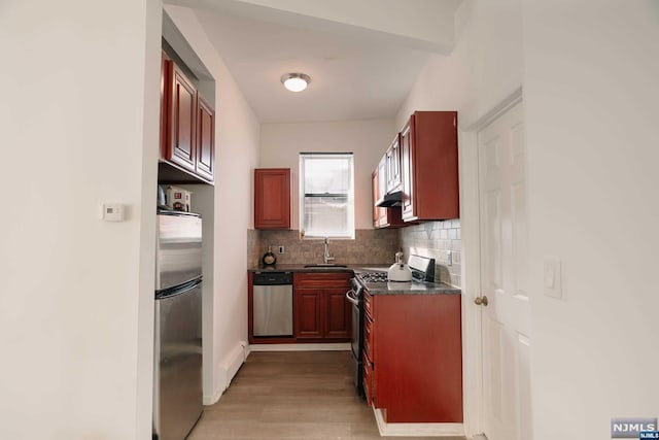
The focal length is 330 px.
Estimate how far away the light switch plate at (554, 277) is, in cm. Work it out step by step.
Edge pixels: (553, 260), (553, 298)
Physical span ≈ 12.9 cm
Span in pixels = 298 - 260 = 38 px
Depth = focal length × physical span / span in pixels = 330 × 12.9 / 38 = 112.0 cm
